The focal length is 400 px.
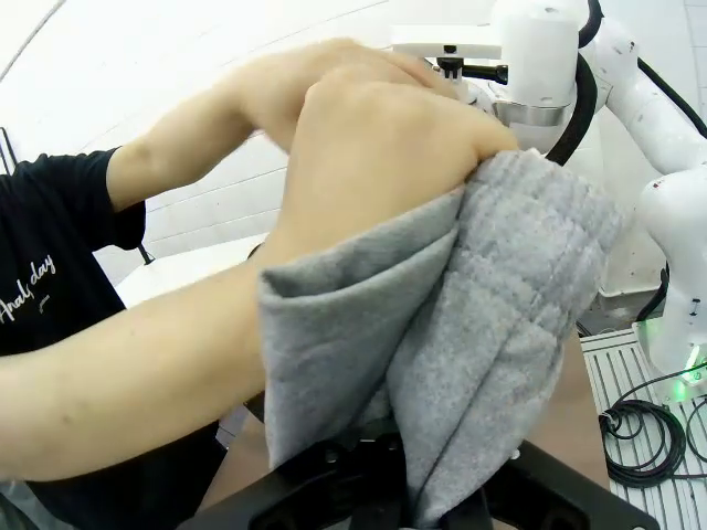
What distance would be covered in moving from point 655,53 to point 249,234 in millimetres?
2274

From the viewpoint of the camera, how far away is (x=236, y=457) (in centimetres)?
60.1

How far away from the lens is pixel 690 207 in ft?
1.34

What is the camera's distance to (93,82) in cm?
188.7

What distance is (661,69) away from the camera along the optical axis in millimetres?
1222

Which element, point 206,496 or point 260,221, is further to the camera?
point 260,221

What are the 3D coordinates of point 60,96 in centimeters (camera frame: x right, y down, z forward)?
(-195.1, -115.7, 197.5)

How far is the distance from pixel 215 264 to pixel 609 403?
4.353 ft

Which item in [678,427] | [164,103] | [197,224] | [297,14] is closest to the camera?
[678,427]

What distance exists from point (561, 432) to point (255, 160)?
72.75 inches

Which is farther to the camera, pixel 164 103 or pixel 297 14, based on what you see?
pixel 164 103

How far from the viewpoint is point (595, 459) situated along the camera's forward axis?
40.6cm

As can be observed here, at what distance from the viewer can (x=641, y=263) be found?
63.84 inches

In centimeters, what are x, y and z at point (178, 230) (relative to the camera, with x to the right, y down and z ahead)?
(-106.9, -24.3, 229.2)

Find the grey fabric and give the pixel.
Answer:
(486,332)

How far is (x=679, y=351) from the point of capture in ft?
1.77

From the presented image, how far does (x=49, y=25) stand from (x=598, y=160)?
3225mm

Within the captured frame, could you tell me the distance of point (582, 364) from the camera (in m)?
0.55
